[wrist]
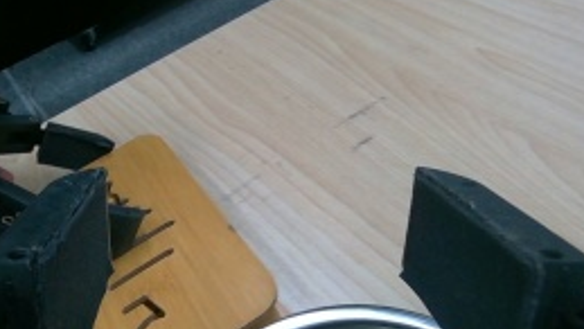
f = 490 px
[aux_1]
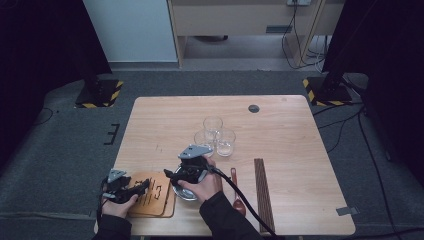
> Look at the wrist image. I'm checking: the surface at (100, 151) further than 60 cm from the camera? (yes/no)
no
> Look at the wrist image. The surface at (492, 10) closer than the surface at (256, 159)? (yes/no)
no
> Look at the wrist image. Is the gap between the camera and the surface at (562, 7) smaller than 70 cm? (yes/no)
yes
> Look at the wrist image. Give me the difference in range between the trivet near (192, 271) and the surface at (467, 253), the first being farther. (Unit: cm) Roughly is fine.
approximately 14 cm
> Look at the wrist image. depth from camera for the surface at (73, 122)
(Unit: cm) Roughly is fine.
approximately 33 cm
